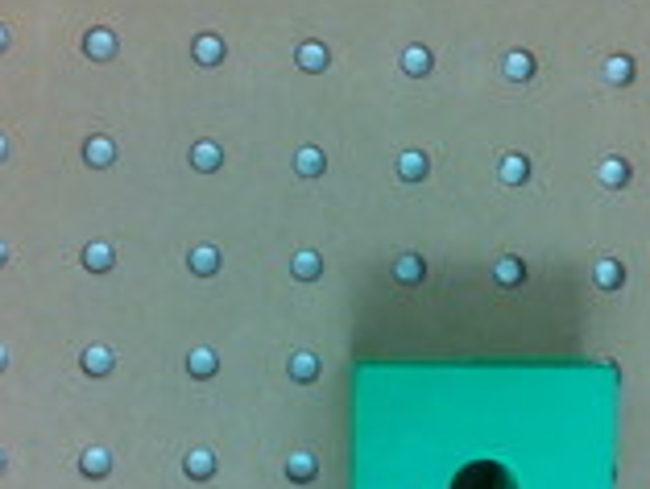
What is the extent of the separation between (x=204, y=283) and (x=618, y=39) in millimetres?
119

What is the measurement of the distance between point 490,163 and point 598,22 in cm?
4.3

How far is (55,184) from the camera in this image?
312mm

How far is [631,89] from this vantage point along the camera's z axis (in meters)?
0.316

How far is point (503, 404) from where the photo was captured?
28.5 centimetres

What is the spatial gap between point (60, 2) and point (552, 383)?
0.481ft

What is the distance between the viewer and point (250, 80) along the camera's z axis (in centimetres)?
31.3

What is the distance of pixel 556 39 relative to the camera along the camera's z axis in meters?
0.315

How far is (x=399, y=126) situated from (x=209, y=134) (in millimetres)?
46

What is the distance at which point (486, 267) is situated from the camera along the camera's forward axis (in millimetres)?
315

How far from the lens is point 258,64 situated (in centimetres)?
31.3

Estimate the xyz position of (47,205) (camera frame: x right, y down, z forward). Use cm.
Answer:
(-6.6, -0.9, 31.2)

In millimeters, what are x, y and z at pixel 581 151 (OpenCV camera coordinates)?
(64, -23, 316)

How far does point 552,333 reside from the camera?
0.316 meters

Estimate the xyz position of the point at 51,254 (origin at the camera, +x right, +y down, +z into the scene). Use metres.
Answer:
(-0.066, 0.003, 0.312)

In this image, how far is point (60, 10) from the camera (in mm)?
311

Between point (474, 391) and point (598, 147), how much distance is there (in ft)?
0.243

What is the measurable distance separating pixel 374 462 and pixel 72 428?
0.257ft
